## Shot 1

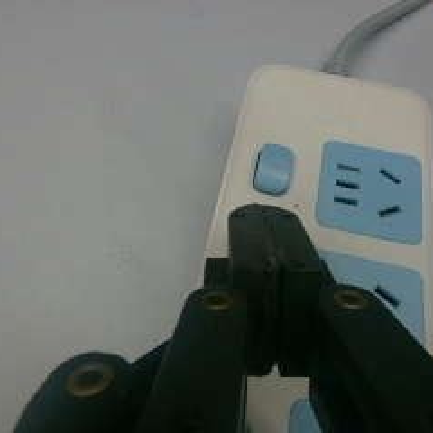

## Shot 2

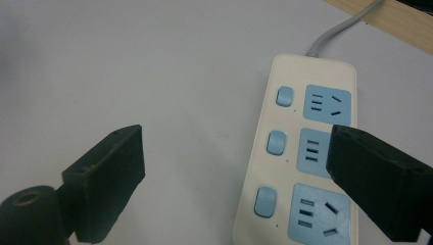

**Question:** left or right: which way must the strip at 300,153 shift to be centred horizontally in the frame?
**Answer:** left

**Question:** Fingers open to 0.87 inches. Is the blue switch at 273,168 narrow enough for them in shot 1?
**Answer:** Yes.

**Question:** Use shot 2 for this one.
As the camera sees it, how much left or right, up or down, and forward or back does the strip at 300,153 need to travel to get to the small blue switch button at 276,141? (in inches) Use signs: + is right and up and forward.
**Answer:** [-0.6, 0.3, 0.2]

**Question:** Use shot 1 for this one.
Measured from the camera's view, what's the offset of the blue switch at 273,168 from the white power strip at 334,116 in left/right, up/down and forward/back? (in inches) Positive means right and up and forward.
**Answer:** [-0.9, -0.8, -0.5]

